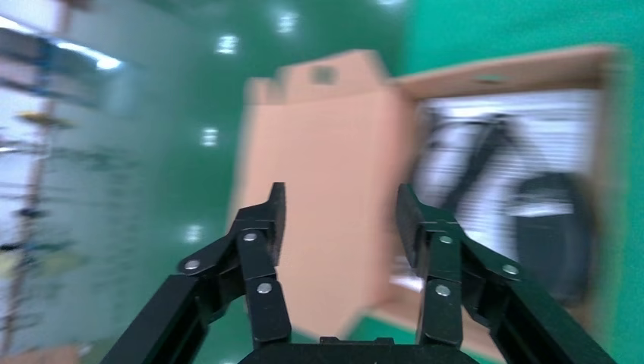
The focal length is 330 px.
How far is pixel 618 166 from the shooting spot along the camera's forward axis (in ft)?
0.859

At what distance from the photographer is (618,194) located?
260mm

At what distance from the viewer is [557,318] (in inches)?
3.42

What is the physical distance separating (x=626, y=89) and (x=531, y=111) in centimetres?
6.6

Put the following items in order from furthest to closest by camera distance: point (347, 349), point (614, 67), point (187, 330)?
point (614, 67), point (187, 330), point (347, 349)

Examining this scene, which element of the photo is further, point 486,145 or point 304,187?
point 304,187

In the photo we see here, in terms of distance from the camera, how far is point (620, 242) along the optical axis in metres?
0.256

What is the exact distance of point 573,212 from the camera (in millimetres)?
278

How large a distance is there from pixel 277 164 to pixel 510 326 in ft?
1.402

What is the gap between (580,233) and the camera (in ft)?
0.898

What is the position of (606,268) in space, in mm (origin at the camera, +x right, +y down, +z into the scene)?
(225, 65, 260)

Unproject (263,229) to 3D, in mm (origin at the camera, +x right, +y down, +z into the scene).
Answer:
(-22, 16, 123)

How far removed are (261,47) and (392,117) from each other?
38.2cm

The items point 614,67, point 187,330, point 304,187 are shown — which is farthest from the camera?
point 304,187

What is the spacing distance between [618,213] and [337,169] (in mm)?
272

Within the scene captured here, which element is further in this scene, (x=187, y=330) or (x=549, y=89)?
(x=549, y=89)

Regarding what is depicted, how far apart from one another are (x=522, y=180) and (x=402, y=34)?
23.4 cm

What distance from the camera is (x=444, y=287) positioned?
0.096 meters

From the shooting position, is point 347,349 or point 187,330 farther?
point 187,330

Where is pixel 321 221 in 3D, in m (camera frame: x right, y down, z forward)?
(-0.002, 0.046, 0.423)

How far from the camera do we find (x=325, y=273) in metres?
0.403

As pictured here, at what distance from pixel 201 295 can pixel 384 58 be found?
407 millimetres

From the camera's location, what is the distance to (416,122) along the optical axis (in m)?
0.392
